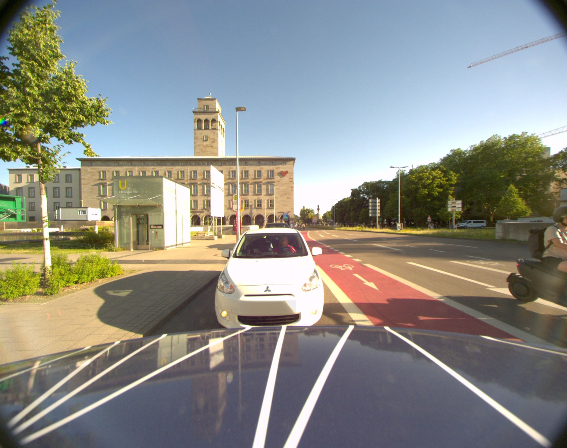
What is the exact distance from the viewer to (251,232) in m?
28.9

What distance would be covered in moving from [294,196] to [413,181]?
3410 centimetres

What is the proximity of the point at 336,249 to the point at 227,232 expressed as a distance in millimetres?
19535

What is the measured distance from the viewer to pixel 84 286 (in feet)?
16.2

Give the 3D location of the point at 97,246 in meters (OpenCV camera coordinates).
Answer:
(-12.59, 1.37, 13.41)

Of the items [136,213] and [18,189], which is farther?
[18,189]

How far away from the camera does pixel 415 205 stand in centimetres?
5751

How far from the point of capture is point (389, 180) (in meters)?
71.7

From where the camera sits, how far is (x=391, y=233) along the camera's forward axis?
23820 mm

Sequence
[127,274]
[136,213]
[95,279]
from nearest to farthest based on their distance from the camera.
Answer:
[95,279], [127,274], [136,213]

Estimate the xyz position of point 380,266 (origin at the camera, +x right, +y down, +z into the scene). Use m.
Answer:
(3.57, 1.49, 7.43)

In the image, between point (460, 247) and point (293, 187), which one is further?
point (293, 187)

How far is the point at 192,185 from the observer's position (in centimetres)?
5555

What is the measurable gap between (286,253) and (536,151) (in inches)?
3150

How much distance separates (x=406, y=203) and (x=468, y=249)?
156 feet

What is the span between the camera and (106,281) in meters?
5.47

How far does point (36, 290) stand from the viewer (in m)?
4.44

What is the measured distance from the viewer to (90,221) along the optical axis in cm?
4281

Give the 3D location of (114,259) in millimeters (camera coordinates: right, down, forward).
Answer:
(-7899, 1517, 9224)

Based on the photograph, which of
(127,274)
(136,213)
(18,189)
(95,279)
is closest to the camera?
(95,279)

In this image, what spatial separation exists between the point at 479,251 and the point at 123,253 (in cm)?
1861

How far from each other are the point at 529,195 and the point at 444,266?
72.9 meters

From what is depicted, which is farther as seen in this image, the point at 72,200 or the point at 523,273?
the point at 72,200
